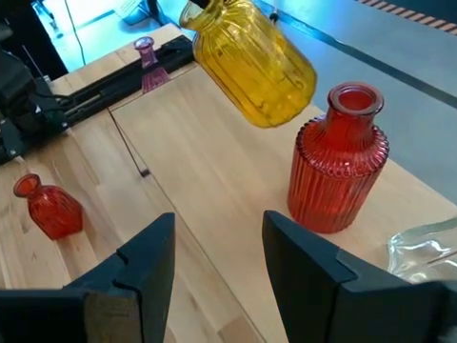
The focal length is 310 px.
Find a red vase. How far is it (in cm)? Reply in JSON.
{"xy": [340, 157], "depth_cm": 19.9}
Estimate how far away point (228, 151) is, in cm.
33.4
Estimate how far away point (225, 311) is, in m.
0.38
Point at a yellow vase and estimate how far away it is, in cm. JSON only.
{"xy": [253, 62], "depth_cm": 21.8}
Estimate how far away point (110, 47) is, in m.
2.33
